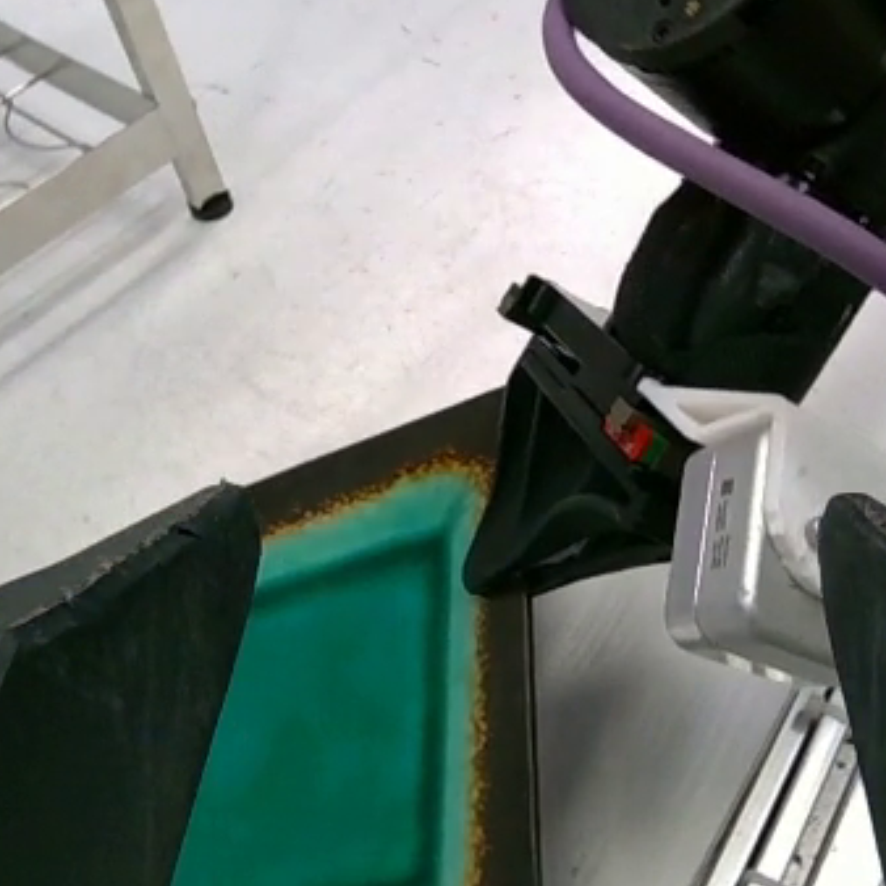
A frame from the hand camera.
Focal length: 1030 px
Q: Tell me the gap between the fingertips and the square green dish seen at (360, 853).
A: around 0.193 m
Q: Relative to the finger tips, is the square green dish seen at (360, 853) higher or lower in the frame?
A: lower
